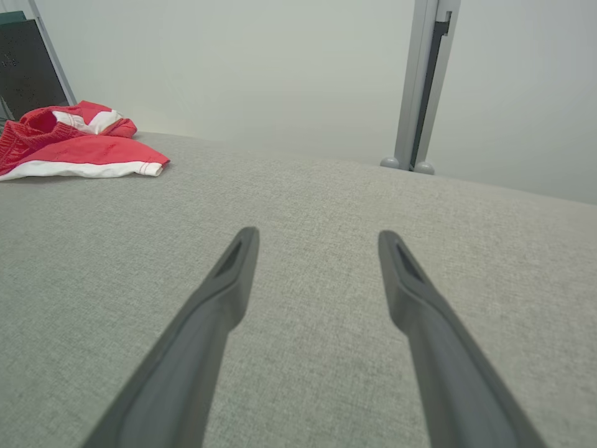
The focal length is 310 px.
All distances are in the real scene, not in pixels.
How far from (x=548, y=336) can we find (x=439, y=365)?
0.15m

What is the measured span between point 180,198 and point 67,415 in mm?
192

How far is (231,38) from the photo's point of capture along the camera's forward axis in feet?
2.08

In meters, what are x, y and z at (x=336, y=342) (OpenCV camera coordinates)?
(0.021, 0.065, 0.168)

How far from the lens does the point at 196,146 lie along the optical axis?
0.42 m

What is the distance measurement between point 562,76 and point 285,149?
1.758ft

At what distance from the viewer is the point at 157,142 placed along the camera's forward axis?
43.8 centimetres

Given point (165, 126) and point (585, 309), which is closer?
point (585, 309)

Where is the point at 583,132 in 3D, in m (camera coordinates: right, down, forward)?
(0.458, -0.147, 0.443)

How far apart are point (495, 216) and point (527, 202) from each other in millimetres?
51

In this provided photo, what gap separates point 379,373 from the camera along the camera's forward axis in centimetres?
15.3

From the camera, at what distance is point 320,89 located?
0.61 m

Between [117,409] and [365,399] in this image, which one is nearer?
[117,409]

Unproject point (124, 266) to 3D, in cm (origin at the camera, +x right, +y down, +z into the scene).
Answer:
(-12.6, 3.0, 22.9)

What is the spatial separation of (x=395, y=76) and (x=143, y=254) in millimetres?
506

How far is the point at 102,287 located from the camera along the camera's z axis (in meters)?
0.21

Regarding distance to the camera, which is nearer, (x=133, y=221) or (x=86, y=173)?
(x=133, y=221)

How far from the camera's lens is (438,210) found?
264mm

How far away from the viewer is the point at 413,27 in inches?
18.84

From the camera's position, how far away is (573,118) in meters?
0.44

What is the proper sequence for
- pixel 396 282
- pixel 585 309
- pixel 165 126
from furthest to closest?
pixel 165 126
pixel 585 309
pixel 396 282

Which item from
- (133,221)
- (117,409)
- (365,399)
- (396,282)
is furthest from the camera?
(133,221)

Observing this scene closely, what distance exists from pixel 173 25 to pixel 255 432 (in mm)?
803
